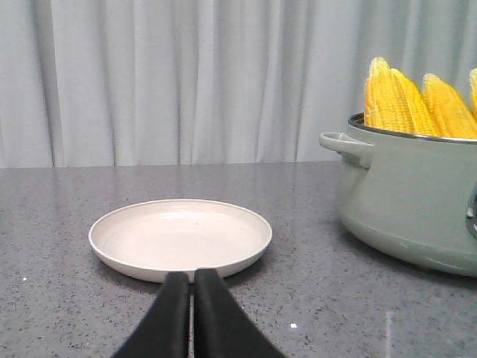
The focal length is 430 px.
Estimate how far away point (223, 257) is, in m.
0.44
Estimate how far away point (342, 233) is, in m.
0.52
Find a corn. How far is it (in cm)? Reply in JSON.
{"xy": [455, 121], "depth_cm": 49.7}
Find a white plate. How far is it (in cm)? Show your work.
Location: (145, 239)
Endpoints: (90, 242), (271, 237)
Size in the image = √((271 - 90)² + (242 - 237)²) = 181 px
Actual size ≈ 18.5 cm
Depth = focal length · actual size / size in the image = 430 · 18.5 / 181 = 44.0 cm
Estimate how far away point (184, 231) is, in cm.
50.7
